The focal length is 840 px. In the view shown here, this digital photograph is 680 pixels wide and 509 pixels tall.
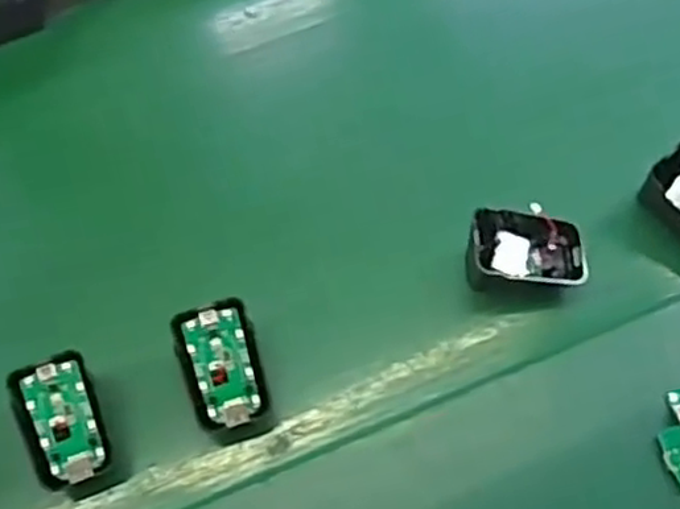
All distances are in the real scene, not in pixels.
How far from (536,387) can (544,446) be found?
0.111ft

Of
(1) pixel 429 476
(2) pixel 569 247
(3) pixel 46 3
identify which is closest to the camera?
(1) pixel 429 476

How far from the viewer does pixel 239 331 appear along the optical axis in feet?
1.55

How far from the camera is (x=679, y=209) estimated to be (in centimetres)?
50.7

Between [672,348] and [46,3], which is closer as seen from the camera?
[672,348]

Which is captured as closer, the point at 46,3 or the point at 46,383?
the point at 46,383

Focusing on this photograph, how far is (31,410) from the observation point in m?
0.46

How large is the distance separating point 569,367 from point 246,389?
0.604 feet

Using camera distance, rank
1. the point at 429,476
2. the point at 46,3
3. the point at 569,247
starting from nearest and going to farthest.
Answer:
the point at 429,476 < the point at 569,247 < the point at 46,3

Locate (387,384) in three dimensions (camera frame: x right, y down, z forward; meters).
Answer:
(0.028, 0.076, 0.489)

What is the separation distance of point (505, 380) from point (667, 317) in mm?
107

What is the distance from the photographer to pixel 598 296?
49.7cm

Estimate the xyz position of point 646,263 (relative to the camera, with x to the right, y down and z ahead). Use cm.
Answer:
(18.6, 0.5, 50.6)

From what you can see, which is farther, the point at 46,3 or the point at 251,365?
the point at 46,3

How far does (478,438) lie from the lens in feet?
1.50

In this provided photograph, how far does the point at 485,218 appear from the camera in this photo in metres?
0.50

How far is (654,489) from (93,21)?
0.51m

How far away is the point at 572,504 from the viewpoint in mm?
443

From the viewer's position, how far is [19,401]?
455mm

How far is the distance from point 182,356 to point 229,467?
0.07 meters

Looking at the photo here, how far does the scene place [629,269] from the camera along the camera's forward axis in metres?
0.50

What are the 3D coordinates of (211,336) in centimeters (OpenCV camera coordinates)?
(-7.2, 4.6, 47.0)
